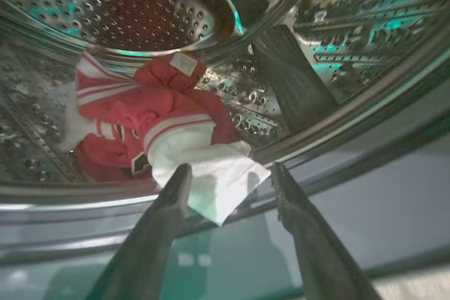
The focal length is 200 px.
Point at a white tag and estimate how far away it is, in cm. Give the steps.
Pixel: (183, 61)
Endpoints: (172, 57), (194, 69)
Span in the image = sqrt((194 - 172)^2 + (69 - 57)^2) = 25 px
Actual span: about 3.7 cm
Depth = focal length * actual span / span in the image = 200 * 3.7 / 25 = 29.6 cm
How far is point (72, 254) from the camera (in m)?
0.126
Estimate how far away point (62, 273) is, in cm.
11.8
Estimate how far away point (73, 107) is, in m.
0.209
